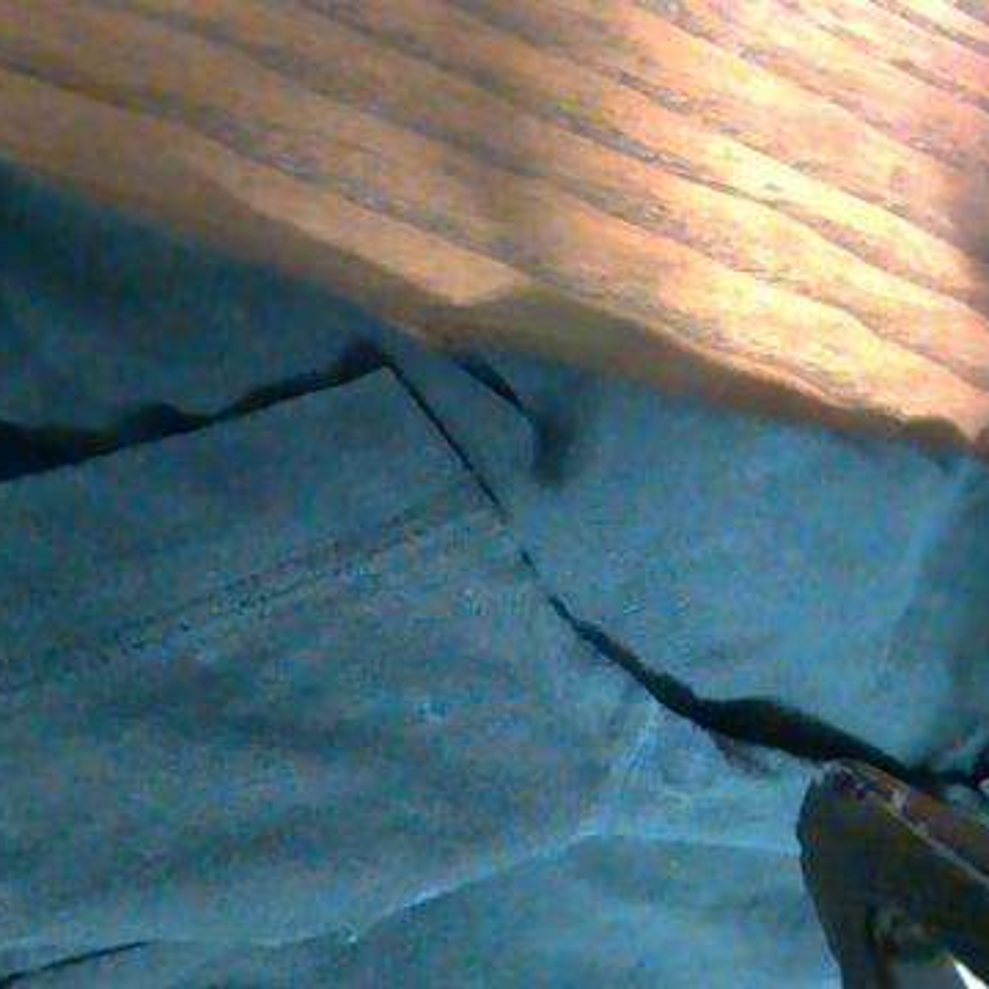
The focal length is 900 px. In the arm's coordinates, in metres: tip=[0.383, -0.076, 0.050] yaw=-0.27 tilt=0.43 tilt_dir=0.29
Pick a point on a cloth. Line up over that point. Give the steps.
Cloth: at (377, 635)
Spot straight below the gripper: (279, 653)
Offset right in the image ≈ 0.016 m
Offset up in the image ≈ 0.001 m
Image right, in the arm's axes = (cos(yaw), sin(yaw)) = (cos(-0.27), sin(-0.27)) = (0.964, -0.267)
Image up, in the arm's axes = (-sin(yaw), cos(yaw)) = (0.267, 0.964)
Move = offset right × image right + offset up × image up = 0.016 × (0.964, -0.267) + 0.001 × (0.267, 0.964) = (0.016, -0.003) m
Goal = tip + move = (0.383, -0.076) + (0.016, -0.003) = (0.399, -0.079) m
Length of the move = √(0.016² + (-0.003)²) = 0.016 m
Lined up before moving (within 0.02 m)? 0.016 < 0.02, so yes
